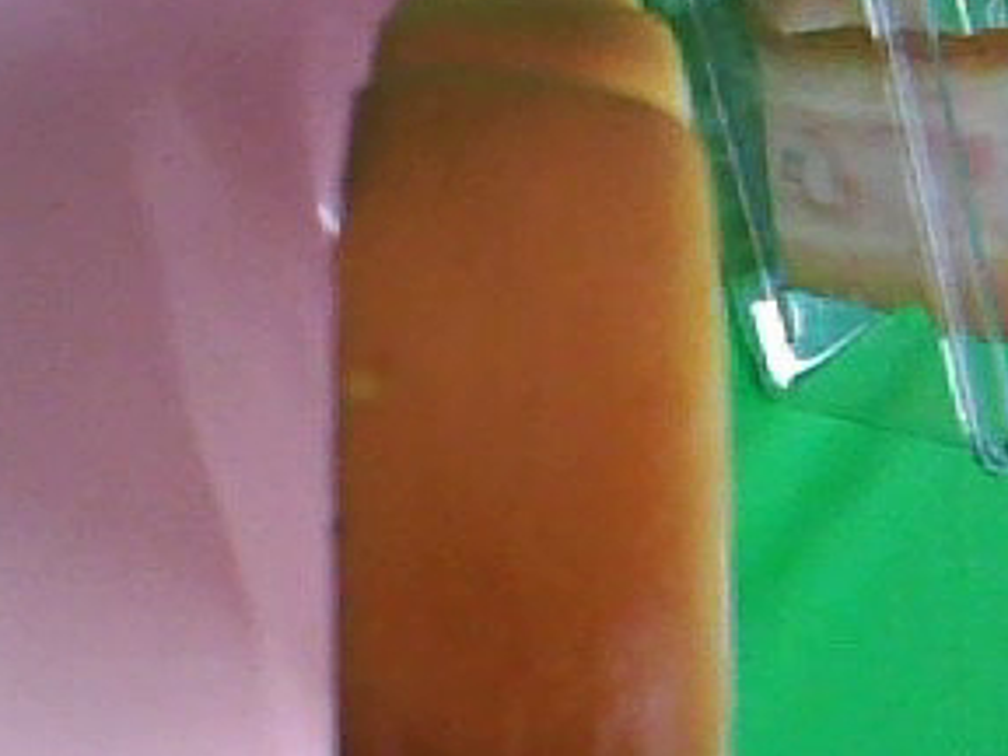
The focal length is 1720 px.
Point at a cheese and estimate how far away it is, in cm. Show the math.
Position in the image: (533, 474)
Endpoints: (341, 670), (729, 670)
Size in pixels = 729 - 341 = 388 px
Real size: about 1.7 cm
Distance from the camera = focal length * real size / size in pixels = 1720 * 1.7 / 388 = 7.5 cm
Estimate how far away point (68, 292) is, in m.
0.192
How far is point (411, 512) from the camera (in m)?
0.072
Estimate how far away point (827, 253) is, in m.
0.259
